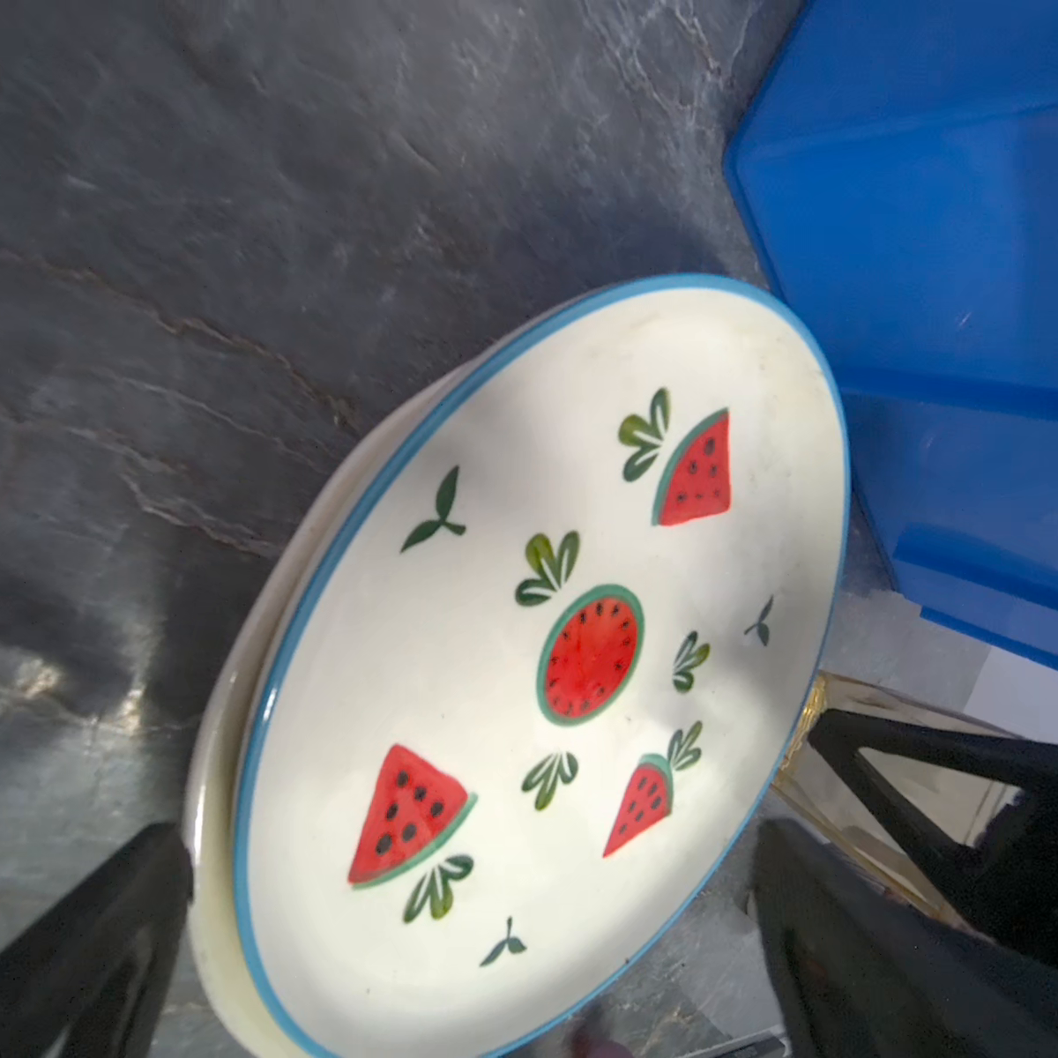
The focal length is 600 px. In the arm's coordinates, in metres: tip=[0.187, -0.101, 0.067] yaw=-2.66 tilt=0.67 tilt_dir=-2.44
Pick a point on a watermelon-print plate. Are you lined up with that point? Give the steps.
Watermelon-print plate: at (549, 641)
Spot straight below the gripper: (341, 736)
Gap right in the picture ≈ 0.058 m
Gap up in the picture ≈ 0.001 m
Picture right, in the arm's axes = (cos(yaw), sin(yaw)) = (cos(-2.66), sin(-2.66)) = (-0.886, -0.463)
Picture up, in the arm's axes = (-sin(yaw), cos(yaw)) = (0.463, -0.886)
Move = gap right · picture right + gap up · picture up = 0.058 · (-0.886, -0.463) + 0.001 · (0.463, -0.886) = (-0.051, -0.028) m
Goal = tip + move = (0.187, -0.101) + (-0.051, -0.028) = (0.136, -0.129) m
Distance to move = √((-0.051)² + (-0.028)²) = 0.058 m
Lined up (within 0.02 m)? 0.058 ≥ 0.02, so no
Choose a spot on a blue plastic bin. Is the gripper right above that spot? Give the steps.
Blue plastic bin: at (1014, 178)
Spot straight below the gripper: (341, 736)
Gap right in the picture ≈ 0.138 m
Gap up in the picture ≈ 0.103 m
Picture right, in the arm's axes = (cos(yaw), sin(yaw)) = (cos(-2.66), sin(-2.66)) = (-0.886, -0.463)
Picture up, in the arm's axes = (-sin(yaw), cos(yaw)) = (0.463, -0.886)
Move = gap right · picture right + gap up · picture up = 0.138 · (-0.886, -0.463) + 0.103 · (0.463, -0.886) = (-0.075, -0.155) m
Goal = tip + move = (0.187, -0.101) + (-0.075, -0.155) = (0.112, -0.256) m
Distance to move = √((-0.075)² + (-0.155)²) = 0.172 m
Lined up (within 0.02 m)? 0.172 ≥ 0.02, so no
